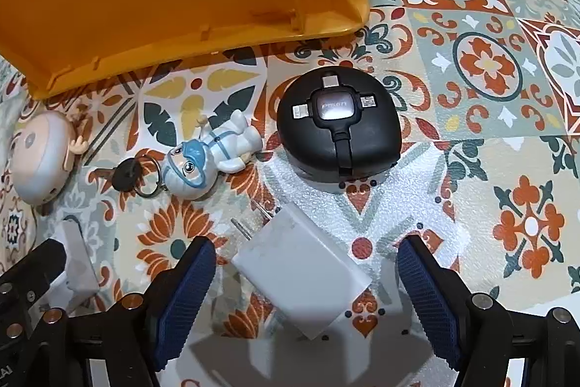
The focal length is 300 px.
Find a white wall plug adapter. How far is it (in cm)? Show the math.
Position in the image: (301, 271)
Edges: (261, 293), (324, 230)
Size in pixels = sqrt((324 - 261)^2 + (293 - 230)^2) = 89 px
True size ≈ 3.5 cm
Depth = focal length * true size / size in pixels = 300 * 3.5 / 89 = 11.8 cm
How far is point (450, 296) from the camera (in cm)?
7.6
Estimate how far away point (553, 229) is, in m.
0.119
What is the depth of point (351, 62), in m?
0.167
